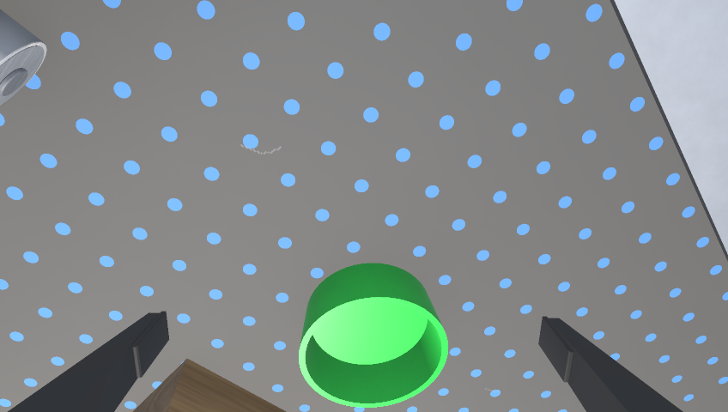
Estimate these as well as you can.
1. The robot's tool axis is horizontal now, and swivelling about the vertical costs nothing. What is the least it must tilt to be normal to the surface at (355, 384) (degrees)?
4
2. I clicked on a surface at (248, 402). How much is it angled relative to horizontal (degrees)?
90
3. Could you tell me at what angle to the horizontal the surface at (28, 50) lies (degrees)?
90
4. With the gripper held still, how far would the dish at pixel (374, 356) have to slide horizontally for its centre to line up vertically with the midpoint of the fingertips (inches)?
1.6
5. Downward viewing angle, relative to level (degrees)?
62
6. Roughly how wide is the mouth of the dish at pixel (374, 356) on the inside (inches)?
1.9
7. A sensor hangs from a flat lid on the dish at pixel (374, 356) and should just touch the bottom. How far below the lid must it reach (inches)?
0.7
